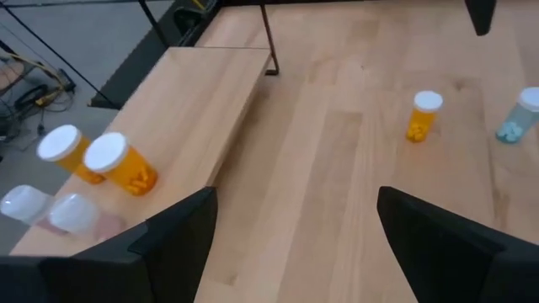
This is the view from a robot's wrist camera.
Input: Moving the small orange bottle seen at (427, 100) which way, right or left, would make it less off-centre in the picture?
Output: left
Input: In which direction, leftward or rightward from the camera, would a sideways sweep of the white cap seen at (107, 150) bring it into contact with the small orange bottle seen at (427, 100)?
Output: rightward
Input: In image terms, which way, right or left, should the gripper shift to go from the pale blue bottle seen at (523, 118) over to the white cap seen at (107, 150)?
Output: left
